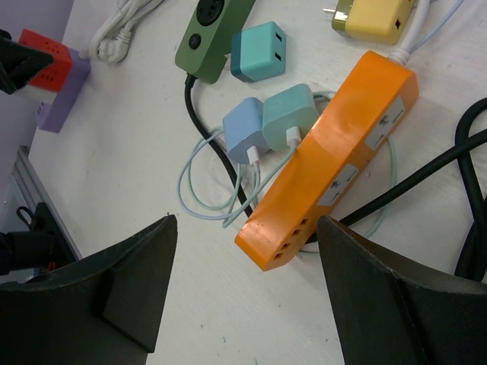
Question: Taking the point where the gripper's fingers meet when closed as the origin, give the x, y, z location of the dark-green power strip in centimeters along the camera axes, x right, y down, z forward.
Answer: (-2.9, -17.6, 12.9)

